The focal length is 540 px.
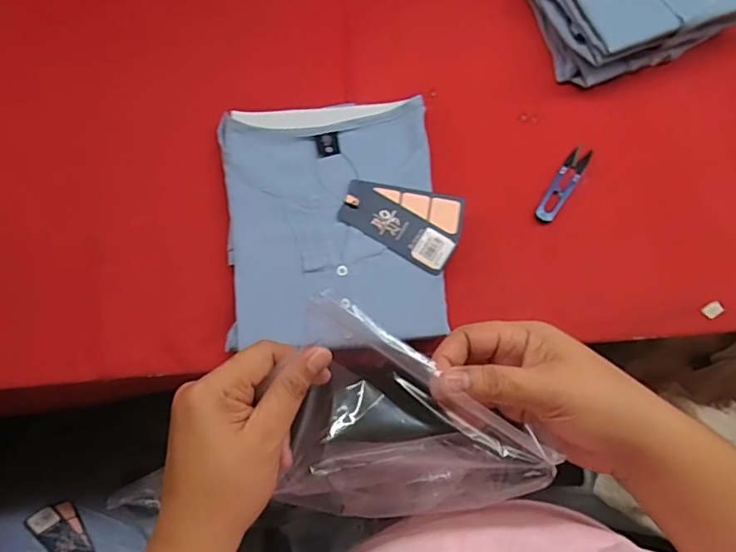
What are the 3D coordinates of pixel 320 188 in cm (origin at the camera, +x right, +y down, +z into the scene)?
(-5.0, -9.1, 55.5)

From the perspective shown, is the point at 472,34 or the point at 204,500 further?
the point at 472,34

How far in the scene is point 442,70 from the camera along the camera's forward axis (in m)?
0.622

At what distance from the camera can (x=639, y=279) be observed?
1.920ft

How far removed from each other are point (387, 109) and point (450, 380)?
0.361m

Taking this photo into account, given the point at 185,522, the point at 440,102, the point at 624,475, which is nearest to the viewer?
the point at 185,522

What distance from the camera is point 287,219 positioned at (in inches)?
21.47

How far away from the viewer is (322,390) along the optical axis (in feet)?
1.140

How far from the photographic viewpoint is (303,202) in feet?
1.806

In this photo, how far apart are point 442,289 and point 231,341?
0.217 metres

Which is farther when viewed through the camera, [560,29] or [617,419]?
[560,29]

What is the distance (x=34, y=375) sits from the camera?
0.527 m

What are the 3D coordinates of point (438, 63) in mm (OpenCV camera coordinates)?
(81, -245, 623)

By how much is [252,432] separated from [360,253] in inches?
10.50

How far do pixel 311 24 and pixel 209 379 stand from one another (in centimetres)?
49.1

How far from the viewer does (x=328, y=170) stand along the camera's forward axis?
0.561 metres

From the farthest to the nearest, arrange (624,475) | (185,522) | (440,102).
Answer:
(440,102), (624,475), (185,522)

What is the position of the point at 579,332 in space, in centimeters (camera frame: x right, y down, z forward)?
(21.7, 5.9, 56.8)

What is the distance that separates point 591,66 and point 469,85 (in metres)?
0.127

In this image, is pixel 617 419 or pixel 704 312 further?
pixel 704 312

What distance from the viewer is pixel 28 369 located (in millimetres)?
530

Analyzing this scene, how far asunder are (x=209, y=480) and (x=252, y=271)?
0.872ft

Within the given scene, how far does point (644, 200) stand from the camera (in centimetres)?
60.4
